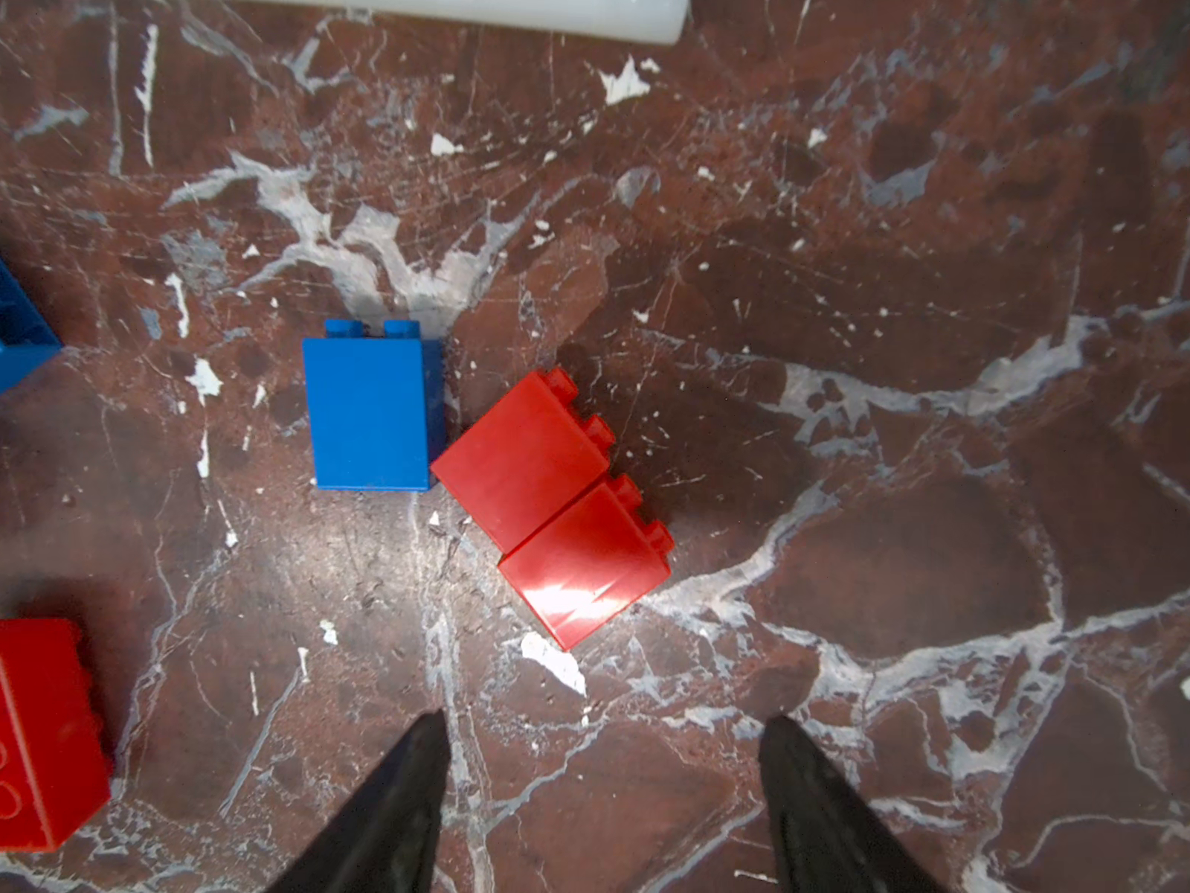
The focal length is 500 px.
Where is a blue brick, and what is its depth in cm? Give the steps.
Location: (375, 379)
Edge pixels: (371, 338), (379, 489)
Size in pixels = sqrt((379 - 371)^2 + (489 - 338)^2) = 151 px
True size ≈ 3.8 cm
Depth = focal length * true size / size in pixels = 500 * 3.8 / 151 = 12.6 cm
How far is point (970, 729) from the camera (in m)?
0.17
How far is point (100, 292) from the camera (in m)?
0.14
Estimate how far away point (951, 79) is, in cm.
12.8
